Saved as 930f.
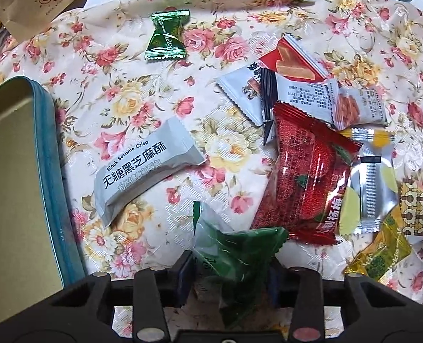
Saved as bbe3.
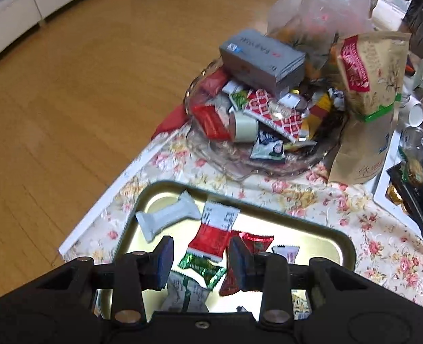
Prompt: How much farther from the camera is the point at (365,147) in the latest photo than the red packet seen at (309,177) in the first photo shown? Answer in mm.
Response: 172

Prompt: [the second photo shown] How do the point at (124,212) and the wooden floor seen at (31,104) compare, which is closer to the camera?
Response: point at (124,212)

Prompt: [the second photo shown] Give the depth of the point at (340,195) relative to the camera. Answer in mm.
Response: 335

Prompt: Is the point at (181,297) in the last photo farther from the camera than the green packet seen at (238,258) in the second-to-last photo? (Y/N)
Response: Y

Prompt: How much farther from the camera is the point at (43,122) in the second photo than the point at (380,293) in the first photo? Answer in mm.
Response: 705

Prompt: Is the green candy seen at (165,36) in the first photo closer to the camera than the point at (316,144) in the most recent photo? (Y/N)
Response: Y

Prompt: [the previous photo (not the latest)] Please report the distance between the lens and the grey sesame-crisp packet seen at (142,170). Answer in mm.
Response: 155

